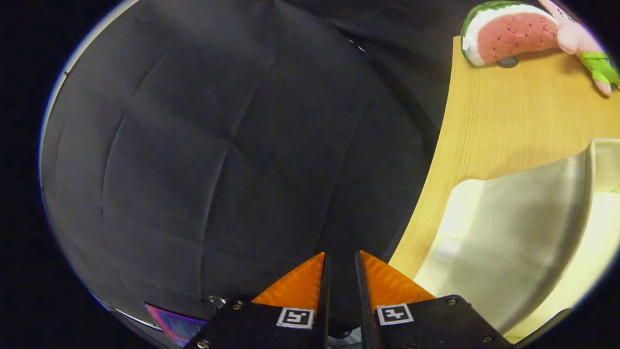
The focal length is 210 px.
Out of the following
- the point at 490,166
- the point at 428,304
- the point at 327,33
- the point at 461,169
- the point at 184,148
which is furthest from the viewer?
the point at 327,33

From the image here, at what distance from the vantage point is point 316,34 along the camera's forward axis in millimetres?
534

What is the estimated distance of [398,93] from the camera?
0.691 metres

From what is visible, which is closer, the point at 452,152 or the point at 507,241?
the point at 507,241

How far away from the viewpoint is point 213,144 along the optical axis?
1.635 feet

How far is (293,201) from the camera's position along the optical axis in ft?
2.016

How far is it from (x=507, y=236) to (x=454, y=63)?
45.6 centimetres

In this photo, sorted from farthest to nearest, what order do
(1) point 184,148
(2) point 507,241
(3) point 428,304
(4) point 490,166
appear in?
(1) point 184,148, (4) point 490,166, (2) point 507,241, (3) point 428,304

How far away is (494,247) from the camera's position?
18.5cm

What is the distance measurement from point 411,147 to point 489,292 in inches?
28.00

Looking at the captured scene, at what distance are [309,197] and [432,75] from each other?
2.211 ft

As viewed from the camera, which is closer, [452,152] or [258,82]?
[452,152]

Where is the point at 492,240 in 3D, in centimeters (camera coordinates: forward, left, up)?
(19.2, -25.2, -11.2)

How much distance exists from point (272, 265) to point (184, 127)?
0.540 m

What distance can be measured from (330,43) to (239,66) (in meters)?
0.314

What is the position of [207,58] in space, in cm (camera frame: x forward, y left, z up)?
(43.9, 30.8, 36.7)

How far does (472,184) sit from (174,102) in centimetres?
69.7

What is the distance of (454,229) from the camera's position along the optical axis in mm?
257

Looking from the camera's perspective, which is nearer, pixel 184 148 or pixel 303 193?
pixel 184 148

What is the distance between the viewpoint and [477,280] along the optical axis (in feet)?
0.605

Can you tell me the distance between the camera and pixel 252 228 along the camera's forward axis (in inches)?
22.42

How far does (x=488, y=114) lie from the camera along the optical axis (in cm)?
25.0

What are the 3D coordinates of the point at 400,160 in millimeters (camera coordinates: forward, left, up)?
(751, -351, 64)
